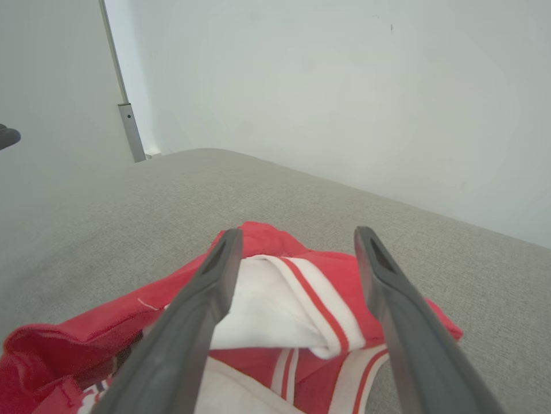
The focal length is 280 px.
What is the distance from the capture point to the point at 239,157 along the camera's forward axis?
2.016ft

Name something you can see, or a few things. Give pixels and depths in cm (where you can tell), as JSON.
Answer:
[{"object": "thin post", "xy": [125, 115], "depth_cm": 115.3}, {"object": "garment", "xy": [286, 311]}]

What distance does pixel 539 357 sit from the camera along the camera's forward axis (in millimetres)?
169

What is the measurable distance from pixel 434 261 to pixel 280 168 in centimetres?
32.3

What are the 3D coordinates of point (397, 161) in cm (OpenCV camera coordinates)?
(24.7, -9.3, 54.9)

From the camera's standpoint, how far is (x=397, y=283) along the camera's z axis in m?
0.077

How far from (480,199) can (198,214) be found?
47.7 centimetres

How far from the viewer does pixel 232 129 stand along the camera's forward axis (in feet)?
2.847

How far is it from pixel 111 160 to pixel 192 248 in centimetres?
103.7

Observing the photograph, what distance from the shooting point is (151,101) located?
1.136 metres

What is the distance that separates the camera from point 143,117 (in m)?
1.196

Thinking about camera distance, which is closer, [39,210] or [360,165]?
[39,210]

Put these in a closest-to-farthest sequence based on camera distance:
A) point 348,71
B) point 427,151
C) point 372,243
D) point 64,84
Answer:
1. point 372,243
2. point 427,151
3. point 348,71
4. point 64,84

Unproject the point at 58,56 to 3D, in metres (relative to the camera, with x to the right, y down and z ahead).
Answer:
(-0.679, -0.470, 0.966)

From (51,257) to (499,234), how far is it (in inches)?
21.25

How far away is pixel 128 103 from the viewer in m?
1.142

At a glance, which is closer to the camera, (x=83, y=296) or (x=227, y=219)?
(x=83, y=296)

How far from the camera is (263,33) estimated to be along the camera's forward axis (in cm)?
68.0
